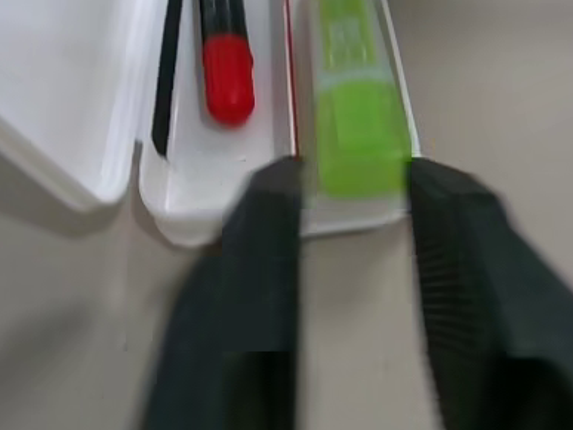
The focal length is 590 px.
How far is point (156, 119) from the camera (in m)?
0.20
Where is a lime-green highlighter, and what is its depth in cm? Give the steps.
Position in the image: (362, 126)
Endpoints: (314, 88), (396, 84)
Size in pixels = √((396 − 314)² + (88 − 84)²) = 82 px
Actual size ≈ 2.5 cm
Depth = focal length × actual size ÷ size in pixels = 590 × 2.5 ÷ 82 = 18.0 cm
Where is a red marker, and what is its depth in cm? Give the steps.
Position in the image: (225, 49)
Endpoints: (201, 19), (245, 16)
Size in pixels = √((245 − 201)² + (19 − 16)²) = 44 px
Actual size ≈ 1.6 cm
Depth = focal length × actual size ÷ size in pixels = 590 × 1.6 ÷ 44 = 21.5 cm
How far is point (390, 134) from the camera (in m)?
0.17
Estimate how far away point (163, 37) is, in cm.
22.0
